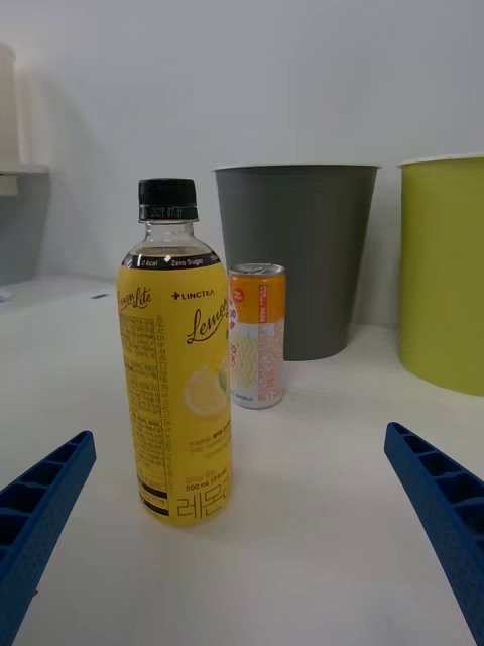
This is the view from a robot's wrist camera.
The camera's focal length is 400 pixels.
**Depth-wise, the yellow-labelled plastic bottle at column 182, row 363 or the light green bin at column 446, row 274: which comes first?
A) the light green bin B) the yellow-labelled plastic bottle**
B

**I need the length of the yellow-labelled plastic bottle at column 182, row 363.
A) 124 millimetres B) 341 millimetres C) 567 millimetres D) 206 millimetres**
D

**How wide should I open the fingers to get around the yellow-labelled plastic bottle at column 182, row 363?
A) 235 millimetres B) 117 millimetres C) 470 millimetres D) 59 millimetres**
D

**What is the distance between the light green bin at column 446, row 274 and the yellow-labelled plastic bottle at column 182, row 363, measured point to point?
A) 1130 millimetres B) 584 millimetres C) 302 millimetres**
C

